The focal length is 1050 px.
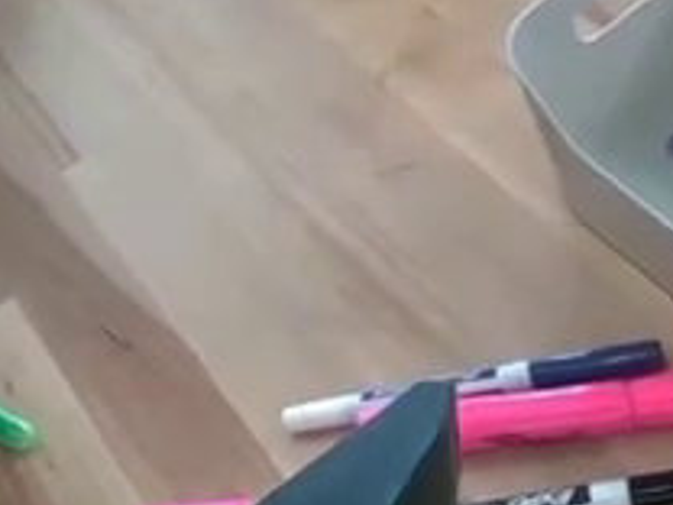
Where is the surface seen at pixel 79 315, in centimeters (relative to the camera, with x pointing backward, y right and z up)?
(-45.1, -10.1, -2.5)

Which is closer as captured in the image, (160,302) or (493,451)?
(493,451)

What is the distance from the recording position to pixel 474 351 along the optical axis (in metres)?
0.384

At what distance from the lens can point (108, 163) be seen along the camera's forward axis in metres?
0.498

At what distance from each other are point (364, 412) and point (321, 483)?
0.966 ft

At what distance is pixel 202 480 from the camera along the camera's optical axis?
389mm

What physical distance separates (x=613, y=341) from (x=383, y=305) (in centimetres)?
9.1

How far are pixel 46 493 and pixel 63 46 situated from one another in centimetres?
24.5

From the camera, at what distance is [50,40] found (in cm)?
56.3

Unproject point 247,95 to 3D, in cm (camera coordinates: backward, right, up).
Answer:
(-49.8, -3.8, 7.2)

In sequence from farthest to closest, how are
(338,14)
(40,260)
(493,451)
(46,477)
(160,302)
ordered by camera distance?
1. (338,14)
2. (40,260)
3. (160,302)
4. (46,477)
5. (493,451)

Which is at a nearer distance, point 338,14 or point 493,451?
point 493,451

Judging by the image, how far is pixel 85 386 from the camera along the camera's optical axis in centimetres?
42.9

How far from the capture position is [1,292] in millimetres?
471

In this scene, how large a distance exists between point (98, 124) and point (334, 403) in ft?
0.676

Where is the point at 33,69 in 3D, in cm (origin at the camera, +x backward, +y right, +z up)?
(-55.3, -14.5, 9.1)

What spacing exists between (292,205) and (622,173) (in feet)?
0.455

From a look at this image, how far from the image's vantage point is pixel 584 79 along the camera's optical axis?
15.31 inches

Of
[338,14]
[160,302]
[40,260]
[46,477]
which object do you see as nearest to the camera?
[46,477]

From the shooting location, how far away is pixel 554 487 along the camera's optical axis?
34.3 centimetres

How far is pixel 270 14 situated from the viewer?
0.527 meters

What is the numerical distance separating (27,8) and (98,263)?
18.9 cm
